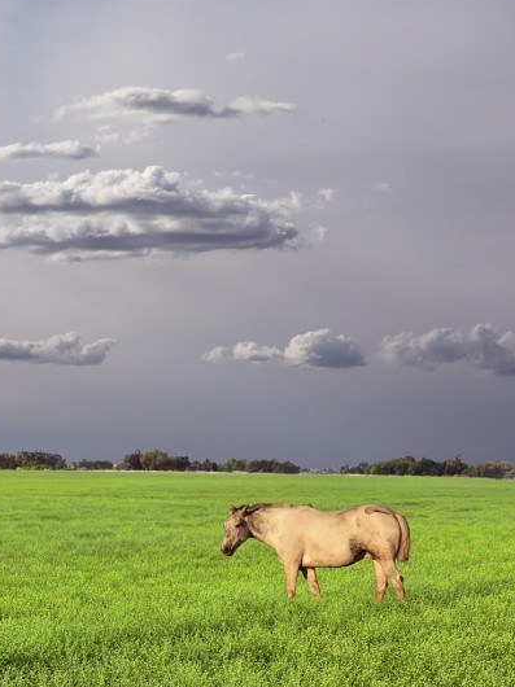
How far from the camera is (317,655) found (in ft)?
28.0

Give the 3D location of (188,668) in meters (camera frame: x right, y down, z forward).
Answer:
(-0.66, 3.17, 7.69)

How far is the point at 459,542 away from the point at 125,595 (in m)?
11.2

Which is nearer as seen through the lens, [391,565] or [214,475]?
[391,565]

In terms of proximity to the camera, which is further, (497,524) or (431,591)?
(497,524)

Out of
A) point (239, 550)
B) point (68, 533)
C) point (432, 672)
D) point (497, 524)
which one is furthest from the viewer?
point (497, 524)

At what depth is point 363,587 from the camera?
12150 millimetres

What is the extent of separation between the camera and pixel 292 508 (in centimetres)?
974

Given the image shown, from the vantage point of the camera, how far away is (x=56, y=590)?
12.6 m

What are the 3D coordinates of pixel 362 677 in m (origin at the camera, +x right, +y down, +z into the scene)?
(0.99, 3.15, 7.55)

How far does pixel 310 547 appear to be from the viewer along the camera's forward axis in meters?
9.58

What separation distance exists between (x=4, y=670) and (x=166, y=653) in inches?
65.7

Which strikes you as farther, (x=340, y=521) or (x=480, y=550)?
(x=480, y=550)

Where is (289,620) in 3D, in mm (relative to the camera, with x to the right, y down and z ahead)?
(414, 3510, 10126)

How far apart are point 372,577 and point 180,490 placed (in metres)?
36.1

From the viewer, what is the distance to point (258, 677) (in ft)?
24.2

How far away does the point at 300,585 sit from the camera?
1218 centimetres

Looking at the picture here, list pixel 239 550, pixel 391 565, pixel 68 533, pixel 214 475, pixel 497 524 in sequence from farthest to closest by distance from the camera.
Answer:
pixel 214 475 → pixel 497 524 → pixel 68 533 → pixel 239 550 → pixel 391 565

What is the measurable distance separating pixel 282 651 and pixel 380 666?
3.87 ft

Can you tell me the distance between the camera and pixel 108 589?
503 inches

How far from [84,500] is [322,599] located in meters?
28.9

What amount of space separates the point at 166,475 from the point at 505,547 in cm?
5918

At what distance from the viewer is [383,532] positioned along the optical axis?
30.6 feet
